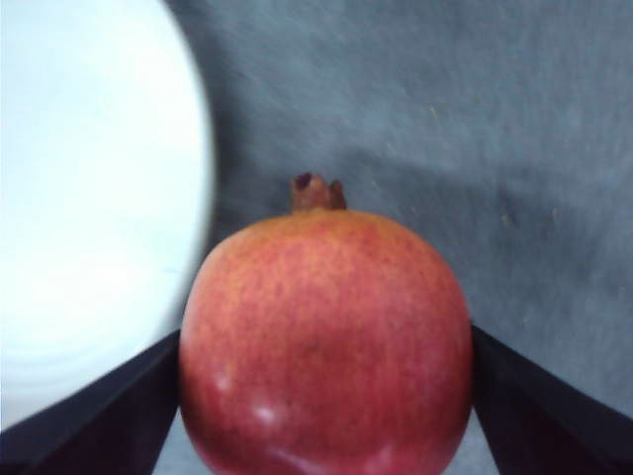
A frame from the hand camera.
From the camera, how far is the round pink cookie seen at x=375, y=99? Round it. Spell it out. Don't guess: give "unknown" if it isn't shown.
unknown
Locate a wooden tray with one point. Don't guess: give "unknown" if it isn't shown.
unknown
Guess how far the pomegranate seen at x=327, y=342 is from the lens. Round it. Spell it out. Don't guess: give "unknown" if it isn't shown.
nine centimetres
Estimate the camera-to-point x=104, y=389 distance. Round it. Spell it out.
nine centimetres
